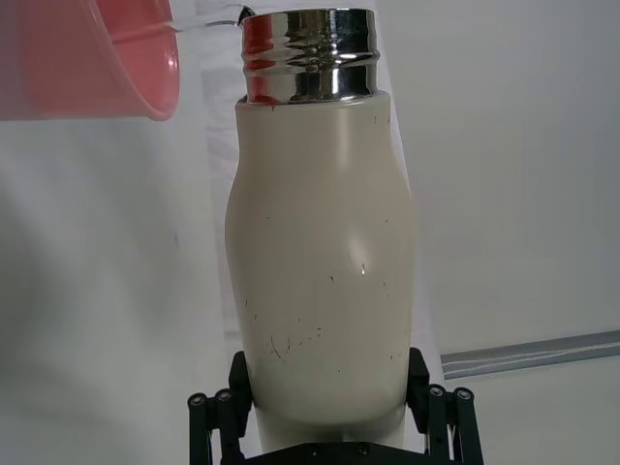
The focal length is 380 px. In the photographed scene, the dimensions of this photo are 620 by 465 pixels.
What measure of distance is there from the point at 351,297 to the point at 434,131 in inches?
28.62

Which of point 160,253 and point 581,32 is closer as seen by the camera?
point 160,253

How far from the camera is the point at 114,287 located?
9.62 inches

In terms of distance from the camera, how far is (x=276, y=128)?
0.362 ft

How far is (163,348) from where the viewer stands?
30.9cm

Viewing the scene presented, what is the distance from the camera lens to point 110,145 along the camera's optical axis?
265mm

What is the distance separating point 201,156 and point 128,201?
28.4cm

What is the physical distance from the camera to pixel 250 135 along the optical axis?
116 millimetres

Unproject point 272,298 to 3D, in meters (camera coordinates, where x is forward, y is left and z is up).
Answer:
(0.129, 0.014, -0.020)

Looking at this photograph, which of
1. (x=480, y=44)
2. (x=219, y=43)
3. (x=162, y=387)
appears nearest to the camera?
(x=162, y=387)

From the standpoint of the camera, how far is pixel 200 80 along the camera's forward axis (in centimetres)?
60.9

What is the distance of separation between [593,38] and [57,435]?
3.393ft

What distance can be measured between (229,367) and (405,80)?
0.627 metres

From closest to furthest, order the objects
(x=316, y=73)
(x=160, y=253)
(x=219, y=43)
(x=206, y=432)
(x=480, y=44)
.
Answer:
(x=316, y=73) < (x=206, y=432) < (x=160, y=253) < (x=219, y=43) < (x=480, y=44)

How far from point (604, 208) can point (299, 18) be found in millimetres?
916

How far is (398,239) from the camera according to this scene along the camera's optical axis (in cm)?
12.6

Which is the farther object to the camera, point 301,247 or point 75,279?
point 75,279

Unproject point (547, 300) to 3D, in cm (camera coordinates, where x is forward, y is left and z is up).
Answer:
(78.7, -48.7, -12.9)

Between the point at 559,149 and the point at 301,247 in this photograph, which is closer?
the point at 301,247

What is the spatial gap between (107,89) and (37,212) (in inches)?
4.68

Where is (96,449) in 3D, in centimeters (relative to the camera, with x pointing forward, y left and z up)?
(20.0, 11.5, -11.2)

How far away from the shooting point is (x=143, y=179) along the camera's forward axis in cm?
31.7

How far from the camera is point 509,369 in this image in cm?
78.0
